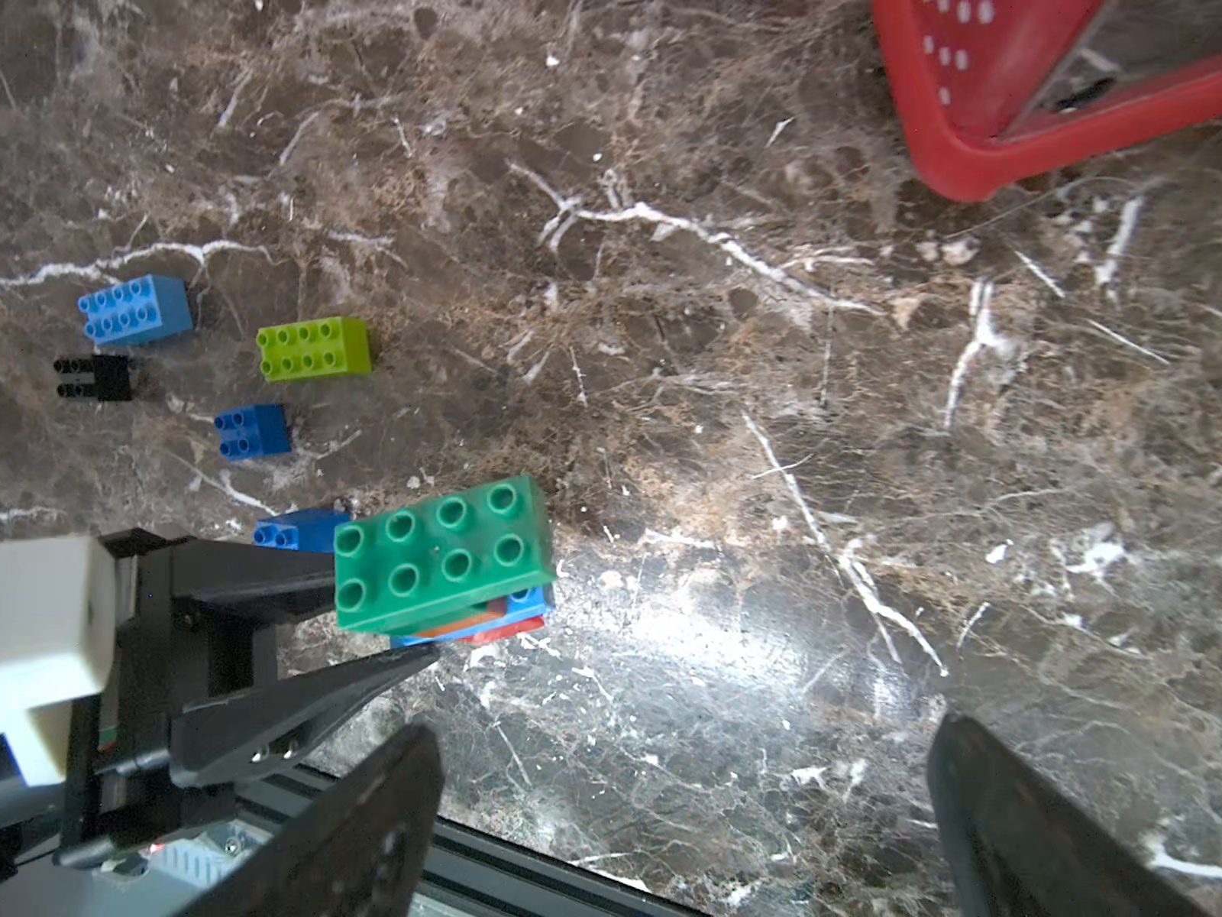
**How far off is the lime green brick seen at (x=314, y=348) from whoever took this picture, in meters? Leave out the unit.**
0.322

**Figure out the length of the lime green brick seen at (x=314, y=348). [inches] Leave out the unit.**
2.7

